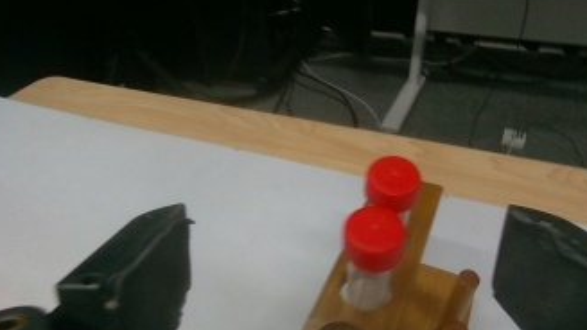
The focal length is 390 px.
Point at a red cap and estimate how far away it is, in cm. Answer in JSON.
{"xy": [376, 230], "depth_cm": 12.9}
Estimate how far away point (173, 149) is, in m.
0.396
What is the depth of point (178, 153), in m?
0.390
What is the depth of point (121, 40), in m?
1.441
